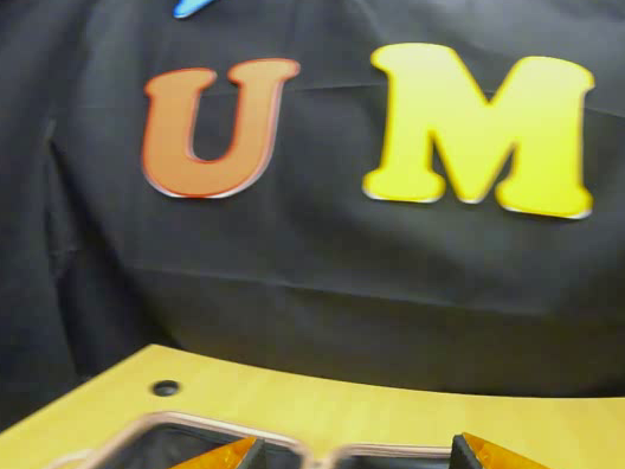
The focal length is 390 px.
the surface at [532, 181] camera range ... 0.48 m
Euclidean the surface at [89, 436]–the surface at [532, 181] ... 0.74 m
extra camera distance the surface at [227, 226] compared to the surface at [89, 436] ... 0.26 m
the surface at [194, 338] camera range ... 0.66 m
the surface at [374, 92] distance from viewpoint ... 0.54 m
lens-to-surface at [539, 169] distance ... 0.47 m
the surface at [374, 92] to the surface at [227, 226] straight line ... 0.34 m
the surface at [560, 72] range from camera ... 0.45 m
